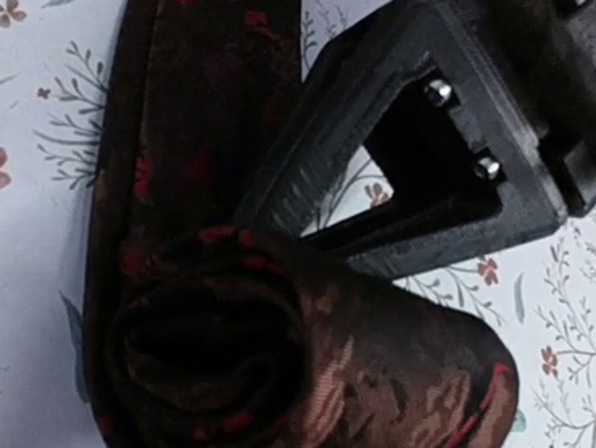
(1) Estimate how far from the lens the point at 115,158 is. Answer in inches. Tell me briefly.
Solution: Roughly 5.8 inches from the viewpoint.
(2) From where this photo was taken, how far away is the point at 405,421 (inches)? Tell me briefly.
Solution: Estimated at 3.4 inches.
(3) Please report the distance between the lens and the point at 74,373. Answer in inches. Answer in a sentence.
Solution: The camera is 4.7 inches from the point at 74,373.
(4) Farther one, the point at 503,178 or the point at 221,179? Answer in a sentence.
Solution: It would be the point at 221,179.
